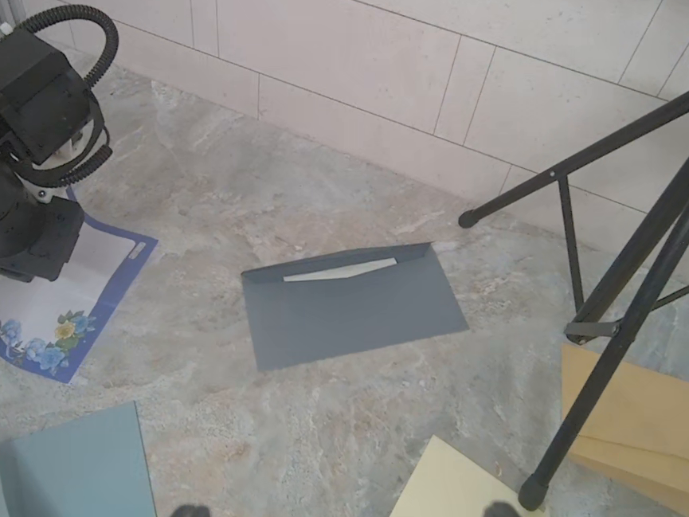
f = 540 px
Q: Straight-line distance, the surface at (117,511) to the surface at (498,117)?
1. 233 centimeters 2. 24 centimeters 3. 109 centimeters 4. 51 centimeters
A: 4.
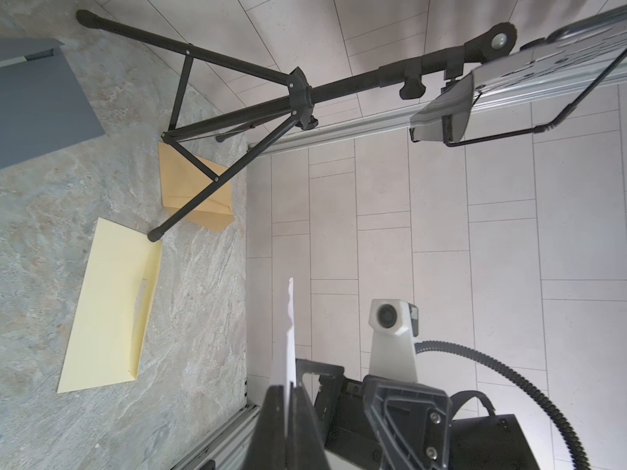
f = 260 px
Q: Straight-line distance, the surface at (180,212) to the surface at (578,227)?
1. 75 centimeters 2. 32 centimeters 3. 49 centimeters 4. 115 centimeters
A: 1.
